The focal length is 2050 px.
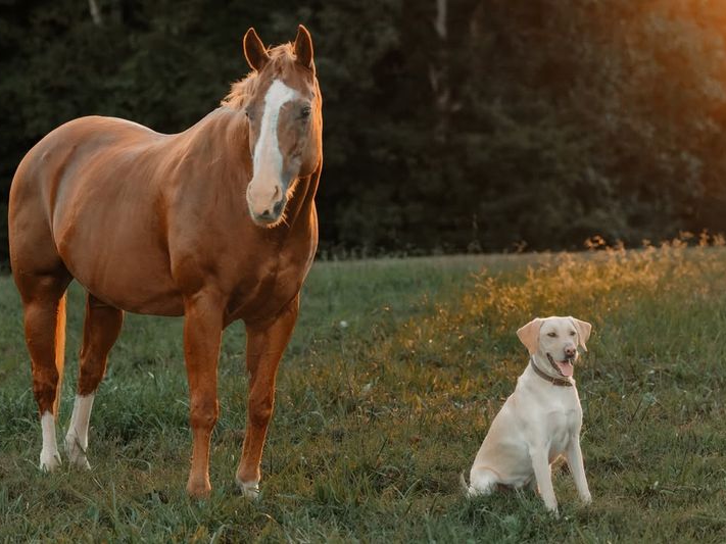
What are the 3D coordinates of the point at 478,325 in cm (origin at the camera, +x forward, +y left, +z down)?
(1842, -104, 48)

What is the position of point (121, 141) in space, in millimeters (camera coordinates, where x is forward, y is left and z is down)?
(12693, 1500, -810)

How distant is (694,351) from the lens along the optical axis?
16.4 metres

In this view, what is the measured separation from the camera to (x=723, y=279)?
22.8 metres

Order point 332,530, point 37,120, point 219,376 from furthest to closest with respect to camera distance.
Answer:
point 37,120 → point 219,376 → point 332,530

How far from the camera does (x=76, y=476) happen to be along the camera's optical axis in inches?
449

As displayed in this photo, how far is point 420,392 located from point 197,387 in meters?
4.88

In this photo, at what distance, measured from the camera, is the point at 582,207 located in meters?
51.3

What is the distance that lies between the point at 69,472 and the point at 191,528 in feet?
7.84

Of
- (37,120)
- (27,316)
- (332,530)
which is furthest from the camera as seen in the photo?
(37,120)

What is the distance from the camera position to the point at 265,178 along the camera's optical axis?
29.0 ft

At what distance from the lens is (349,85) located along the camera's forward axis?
50093mm

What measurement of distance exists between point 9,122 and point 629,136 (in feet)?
52.1

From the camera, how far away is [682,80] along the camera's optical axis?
53729 mm

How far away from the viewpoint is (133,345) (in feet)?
64.2

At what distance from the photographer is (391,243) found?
161 feet

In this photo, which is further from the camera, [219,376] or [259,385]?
[219,376]

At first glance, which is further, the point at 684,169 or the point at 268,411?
the point at 684,169

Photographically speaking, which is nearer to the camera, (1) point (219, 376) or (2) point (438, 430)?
(2) point (438, 430)

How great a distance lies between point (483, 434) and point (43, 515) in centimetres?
347

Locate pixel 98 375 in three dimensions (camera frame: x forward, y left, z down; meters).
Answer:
(12.57, 1.62, 0.63)

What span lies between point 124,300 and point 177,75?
3664cm

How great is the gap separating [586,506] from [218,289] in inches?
81.2
